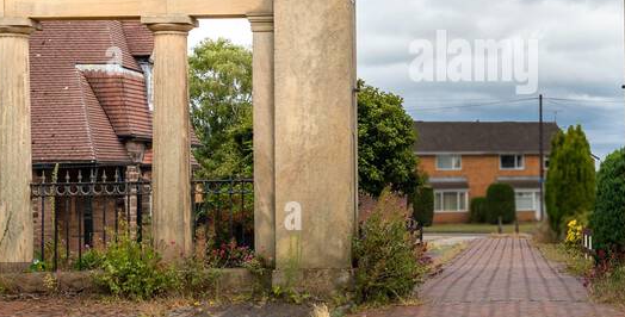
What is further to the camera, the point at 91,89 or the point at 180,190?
the point at 91,89

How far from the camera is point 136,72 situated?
32.4 meters

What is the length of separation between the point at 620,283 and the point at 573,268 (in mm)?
7974

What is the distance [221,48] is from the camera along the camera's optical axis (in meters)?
41.3

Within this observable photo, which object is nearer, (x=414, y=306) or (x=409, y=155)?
(x=414, y=306)

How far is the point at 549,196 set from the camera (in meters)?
40.3

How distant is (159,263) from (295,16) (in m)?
3.63

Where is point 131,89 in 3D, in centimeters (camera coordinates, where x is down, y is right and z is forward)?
(-192, -494, 3143)

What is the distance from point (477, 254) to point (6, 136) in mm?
18152

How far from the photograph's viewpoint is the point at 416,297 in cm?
1488

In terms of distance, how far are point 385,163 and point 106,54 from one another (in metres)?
8.82

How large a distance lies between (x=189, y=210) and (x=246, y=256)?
986 millimetres

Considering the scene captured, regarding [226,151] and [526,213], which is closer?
[226,151]

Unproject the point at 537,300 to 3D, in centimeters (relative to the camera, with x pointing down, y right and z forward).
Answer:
(191, 299, 1442)

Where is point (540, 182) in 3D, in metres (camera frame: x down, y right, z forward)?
(1.56, 14.16, 67.13)

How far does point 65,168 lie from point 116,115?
3.06 m

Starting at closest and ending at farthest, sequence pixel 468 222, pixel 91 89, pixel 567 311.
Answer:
1. pixel 567 311
2. pixel 91 89
3. pixel 468 222

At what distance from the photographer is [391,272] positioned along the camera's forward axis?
46.0 feet

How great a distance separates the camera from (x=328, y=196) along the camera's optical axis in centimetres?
1408

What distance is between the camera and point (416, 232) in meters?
16.7

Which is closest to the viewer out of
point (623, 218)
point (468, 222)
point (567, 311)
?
point (567, 311)

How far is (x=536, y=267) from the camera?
23555 mm

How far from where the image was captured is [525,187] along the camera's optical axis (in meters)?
68.7
